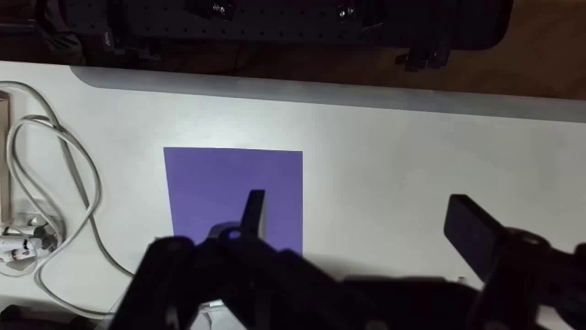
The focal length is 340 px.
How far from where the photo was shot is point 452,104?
566 millimetres

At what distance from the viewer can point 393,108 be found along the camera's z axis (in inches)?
22.41

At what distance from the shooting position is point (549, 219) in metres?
0.606

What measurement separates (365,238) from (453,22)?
398mm

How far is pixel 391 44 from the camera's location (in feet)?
1.779

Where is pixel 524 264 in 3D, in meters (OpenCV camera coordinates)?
(0.065, 0.027, 0.095)

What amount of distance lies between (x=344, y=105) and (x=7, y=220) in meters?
0.730

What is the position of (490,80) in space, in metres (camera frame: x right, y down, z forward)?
(0.842, -0.372, 1.444)

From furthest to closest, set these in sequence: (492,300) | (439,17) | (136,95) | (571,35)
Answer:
1. (571,35)
2. (136,95)
3. (439,17)
4. (492,300)

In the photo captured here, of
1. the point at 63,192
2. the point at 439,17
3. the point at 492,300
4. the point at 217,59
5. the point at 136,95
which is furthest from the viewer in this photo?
the point at 217,59

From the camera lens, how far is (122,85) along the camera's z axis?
1.979 feet

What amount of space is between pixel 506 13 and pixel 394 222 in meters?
0.386

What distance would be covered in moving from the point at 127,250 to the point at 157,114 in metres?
0.303

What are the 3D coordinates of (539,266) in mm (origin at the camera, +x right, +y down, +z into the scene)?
(69, 28, 95)

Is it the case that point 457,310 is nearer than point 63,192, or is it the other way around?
point 457,310

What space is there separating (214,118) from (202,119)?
22 millimetres

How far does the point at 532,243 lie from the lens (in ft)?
0.373

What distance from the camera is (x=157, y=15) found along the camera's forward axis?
0.563 meters

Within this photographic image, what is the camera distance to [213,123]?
60.3cm

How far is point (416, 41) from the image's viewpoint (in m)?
0.538

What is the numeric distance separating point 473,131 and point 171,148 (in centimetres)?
53.4

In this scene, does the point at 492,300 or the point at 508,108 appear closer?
the point at 492,300
